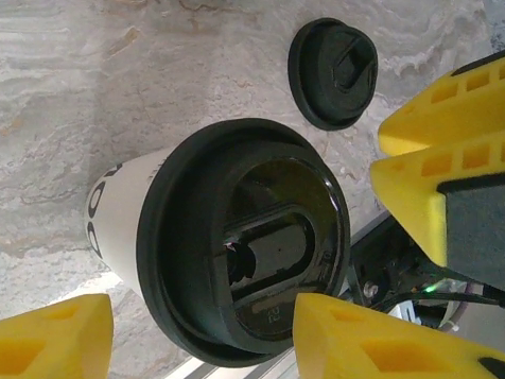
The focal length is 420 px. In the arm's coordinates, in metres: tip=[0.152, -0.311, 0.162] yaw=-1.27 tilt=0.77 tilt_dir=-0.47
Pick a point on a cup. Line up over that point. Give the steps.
Cup: pixel (240, 239)
Spot straight below the gripper: (129, 283)
Gap right in the picture ≈ 0.030 m
Gap up in the picture ≈ 0.013 m
Picture right, in the arm's axes = (cos(yaw), sin(yaw)) = (cos(-1.27), sin(-1.27)) = (0.296, -0.955)
Picture up, in the arm's axes = (-sin(yaw), cos(yaw)) = (0.955, 0.296)
Move = gap right · picture right + gap up · picture up = 0.030 · (0.296, -0.955) + 0.013 · (0.955, 0.296) = (0.021, -0.025) m
New position = tip + move = (0.152, -0.311) + (0.021, -0.025) = (0.173, -0.336) m
Length of the move = √(0.021² + (-0.025)²) = 0.033 m
Lined up before moving (within 0.02 m)? 0.033 ≥ 0.02, so no
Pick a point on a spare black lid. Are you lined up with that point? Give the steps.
Spare black lid: pixel (333, 71)
Spot straight below the gripper: (129, 283)
Gap right in the picture ≈ 0.202 m
Gap up in the picture ≈ 0.118 m
Picture right, in the arm's axes = (cos(yaw), sin(yaw)) = (cos(-1.27), sin(-1.27)) = (0.296, -0.955)
Picture up, in the arm's axes = (-sin(yaw), cos(yaw)) = (0.955, 0.296)
Move = gap right · picture right + gap up · picture up = 0.202 · (0.296, -0.955) + 0.118 · (0.955, 0.296) = (0.172, -0.158) m
New position = tip + move = (0.152, -0.311) + (0.172, -0.158) = (0.324, -0.469) m
Length of the move = √(0.172² + (-0.158)²) = 0.234 m
Lined up (within 0.02 m)? 0.234 ≥ 0.02, so no
